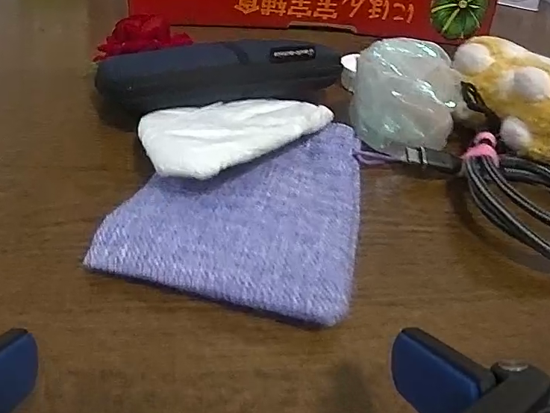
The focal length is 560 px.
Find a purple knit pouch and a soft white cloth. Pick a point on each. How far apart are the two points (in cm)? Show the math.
Purple knit pouch: pixel (263, 236), depth ≈ 20.8 cm
Soft white cloth: pixel (188, 142), depth ≈ 23.6 cm
Offset in the image plane ≈ 4.8 cm
Depth offset = 23.6 − 20.8 = 2.8 cm
Straight-line distance = √(offset in the image plane² + depth offset²) = √(4.8² + 2.8²) = 5.6 cm
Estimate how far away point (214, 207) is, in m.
0.222
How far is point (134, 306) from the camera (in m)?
0.197
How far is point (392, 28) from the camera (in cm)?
44.8
